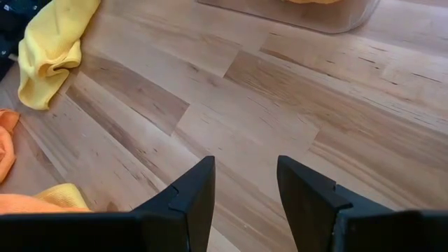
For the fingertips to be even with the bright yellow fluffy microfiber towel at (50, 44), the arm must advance 299 millimetres.
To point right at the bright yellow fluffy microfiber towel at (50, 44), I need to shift 305 millimetres left and 53 millimetres up.
